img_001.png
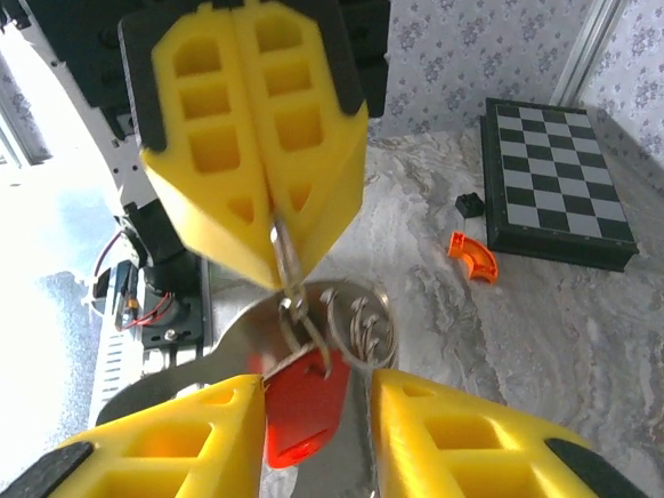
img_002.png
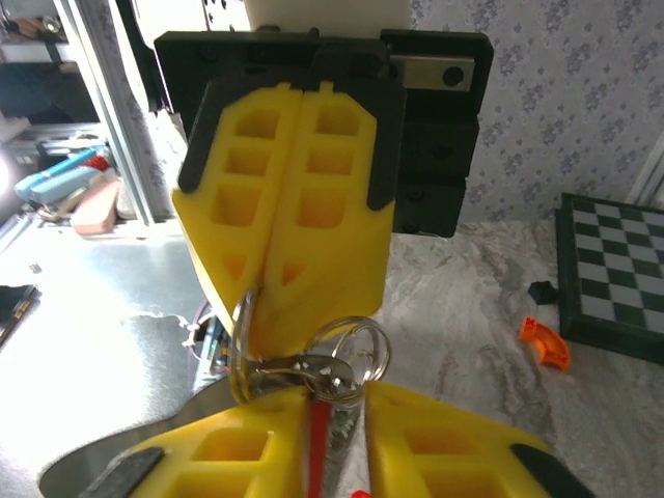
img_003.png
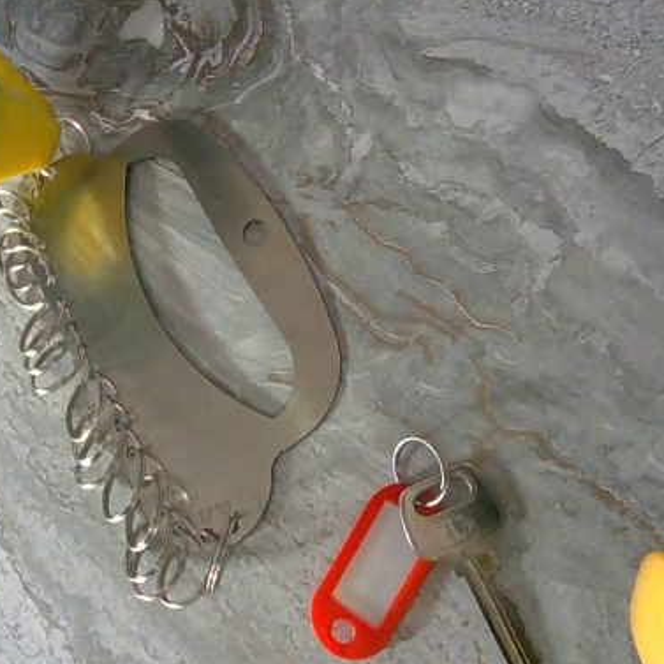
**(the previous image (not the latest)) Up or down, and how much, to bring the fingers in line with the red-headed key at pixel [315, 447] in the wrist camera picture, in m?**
You need 0.009 metres down.

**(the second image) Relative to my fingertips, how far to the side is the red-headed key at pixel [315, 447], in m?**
Best guess: 0.005 metres left.

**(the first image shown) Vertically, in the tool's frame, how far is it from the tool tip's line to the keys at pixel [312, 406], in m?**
A correction of 0.011 metres down.

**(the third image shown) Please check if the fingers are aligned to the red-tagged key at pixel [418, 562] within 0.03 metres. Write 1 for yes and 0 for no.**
0

